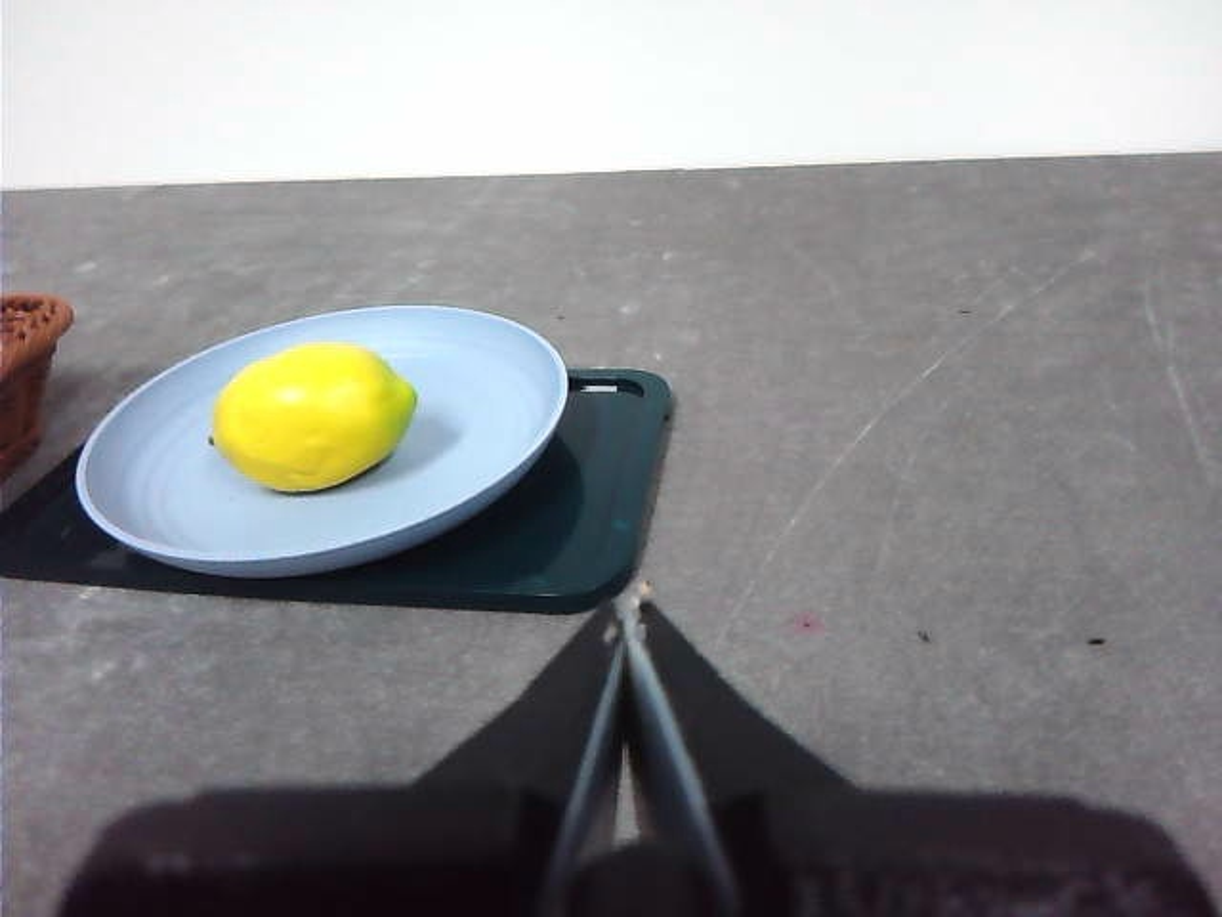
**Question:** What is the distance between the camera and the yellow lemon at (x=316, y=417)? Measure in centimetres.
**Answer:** 32.8 centimetres

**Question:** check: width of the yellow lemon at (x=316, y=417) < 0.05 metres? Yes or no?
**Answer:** no

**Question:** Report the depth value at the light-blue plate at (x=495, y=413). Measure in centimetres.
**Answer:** 38.7 centimetres

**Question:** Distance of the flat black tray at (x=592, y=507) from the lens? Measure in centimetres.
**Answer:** 34.0 centimetres

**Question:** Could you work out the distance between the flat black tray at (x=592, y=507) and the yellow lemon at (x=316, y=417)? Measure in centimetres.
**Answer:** 11.1 centimetres

